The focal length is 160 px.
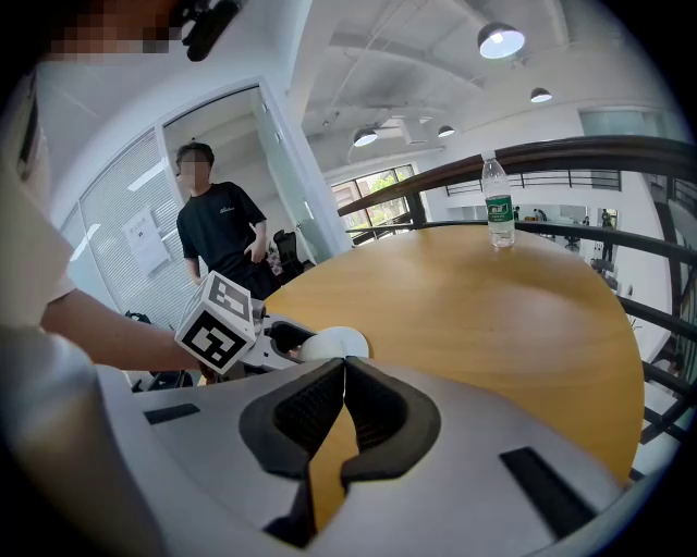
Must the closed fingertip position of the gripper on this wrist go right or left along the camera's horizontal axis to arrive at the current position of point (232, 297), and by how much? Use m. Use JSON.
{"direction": "left", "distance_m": 0.119}

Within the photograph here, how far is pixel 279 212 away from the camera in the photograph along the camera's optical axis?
3478 mm

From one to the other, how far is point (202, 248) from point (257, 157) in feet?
11.29

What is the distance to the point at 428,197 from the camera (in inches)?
210.62

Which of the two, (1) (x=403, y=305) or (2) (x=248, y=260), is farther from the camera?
(2) (x=248, y=260)

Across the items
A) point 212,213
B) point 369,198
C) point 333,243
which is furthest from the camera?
point 333,243

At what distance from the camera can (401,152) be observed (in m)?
4.50

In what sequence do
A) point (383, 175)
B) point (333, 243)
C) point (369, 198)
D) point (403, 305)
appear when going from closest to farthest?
point (403, 305)
point (369, 198)
point (333, 243)
point (383, 175)

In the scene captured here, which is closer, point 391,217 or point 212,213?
point 212,213

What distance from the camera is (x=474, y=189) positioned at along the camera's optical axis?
186.55 inches

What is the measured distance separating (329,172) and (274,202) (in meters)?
1.57

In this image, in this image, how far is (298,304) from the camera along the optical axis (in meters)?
0.50

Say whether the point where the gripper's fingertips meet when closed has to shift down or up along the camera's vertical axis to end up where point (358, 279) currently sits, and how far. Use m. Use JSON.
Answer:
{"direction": "up", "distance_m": 0.041}

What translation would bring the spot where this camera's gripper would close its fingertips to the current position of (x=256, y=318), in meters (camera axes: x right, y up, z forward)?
(-0.110, -0.003, 0.085)

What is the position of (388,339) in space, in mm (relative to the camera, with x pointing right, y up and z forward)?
(64, -102, 244)

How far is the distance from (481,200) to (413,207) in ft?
19.98

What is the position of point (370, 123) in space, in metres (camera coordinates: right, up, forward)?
(0.628, 4.101, 3.483)

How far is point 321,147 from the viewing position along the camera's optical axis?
3.49 metres

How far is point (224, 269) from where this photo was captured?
2.602ft

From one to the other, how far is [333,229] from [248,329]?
4.102 ft

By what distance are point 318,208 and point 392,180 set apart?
5.29 meters

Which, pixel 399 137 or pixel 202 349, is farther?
pixel 399 137

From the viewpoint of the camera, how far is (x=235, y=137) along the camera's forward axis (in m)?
2.19

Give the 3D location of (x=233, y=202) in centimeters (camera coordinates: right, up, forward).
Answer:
(-66.7, 42.3, 80.5)

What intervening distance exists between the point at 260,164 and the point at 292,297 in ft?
12.76

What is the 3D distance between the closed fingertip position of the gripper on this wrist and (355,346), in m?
0.16

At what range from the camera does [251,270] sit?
86.4 centimetres
